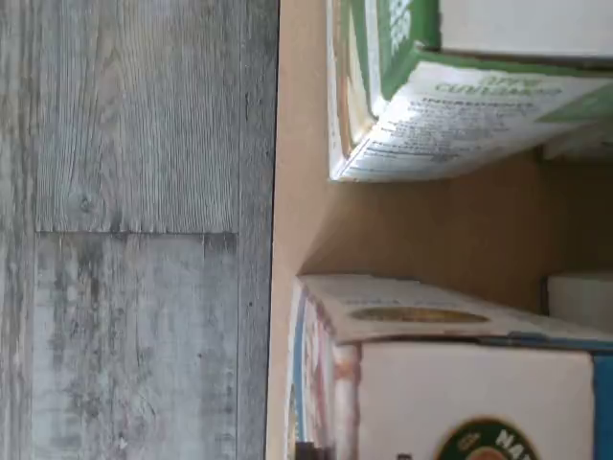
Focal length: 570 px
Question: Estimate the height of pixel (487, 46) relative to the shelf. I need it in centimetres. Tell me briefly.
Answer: Measured up from the shelf, pixel (487, 46) is at 20.2 cm.

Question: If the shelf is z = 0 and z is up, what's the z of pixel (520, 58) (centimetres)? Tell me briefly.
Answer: Pixel (520, 58) is 20.0 cm above the shelf.

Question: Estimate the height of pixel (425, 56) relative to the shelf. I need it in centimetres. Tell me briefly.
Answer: Pixel (425, 56) is 20.0 cm above the shelf.

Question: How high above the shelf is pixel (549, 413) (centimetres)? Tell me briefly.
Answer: Relative to the shelf, the height of pixel (549, 413) is 20.1 cm.

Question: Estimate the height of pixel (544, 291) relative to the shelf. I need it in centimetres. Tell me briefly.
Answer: Measured up from the shelf, pixel (544, 291) is at 0.0 cm.

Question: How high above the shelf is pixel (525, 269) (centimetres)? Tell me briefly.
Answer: Pixel (525, 269) is 0.0 cm above the shelf.

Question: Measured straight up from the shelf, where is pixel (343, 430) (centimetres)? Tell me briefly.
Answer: Pixel (343, 430) is 19.9 cm above the shelf.

